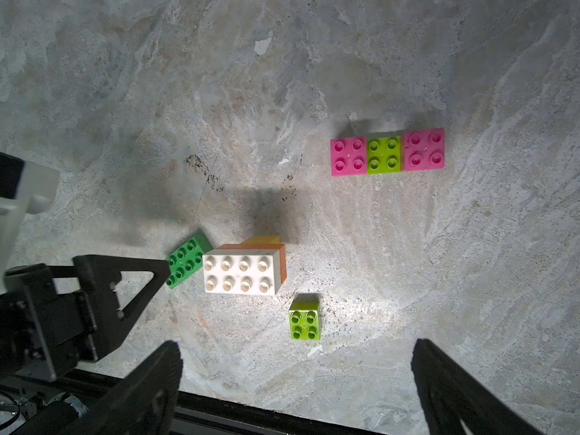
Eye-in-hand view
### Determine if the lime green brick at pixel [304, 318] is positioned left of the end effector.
no

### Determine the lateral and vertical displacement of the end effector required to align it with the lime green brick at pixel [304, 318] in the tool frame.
right by 0.01 m, then down by 0.12 m

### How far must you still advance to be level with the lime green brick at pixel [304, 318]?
about 0.12 m

